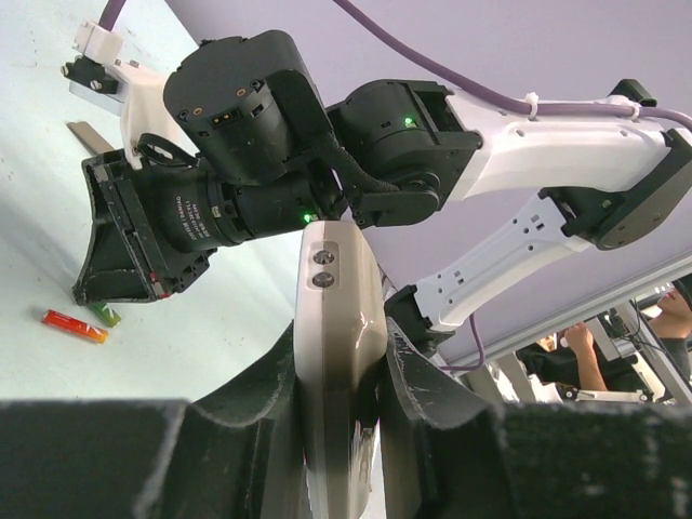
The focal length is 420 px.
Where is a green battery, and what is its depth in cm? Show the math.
Position in the image: (102, 310)
Opposite edges: (96, 304), (116, 323)
Span in pixels = √((116 − 96)² + (323 − 304)²) = 28 px
True span ≈ 2.1 cm
Depth = focal length × true span / span in pixels = 420 × 2.1 / 28 = 31.5 cm
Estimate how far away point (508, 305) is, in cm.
83.7
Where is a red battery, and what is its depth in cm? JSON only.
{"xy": [56, 319], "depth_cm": 29.5}
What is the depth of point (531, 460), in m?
0.031
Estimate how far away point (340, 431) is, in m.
0.099
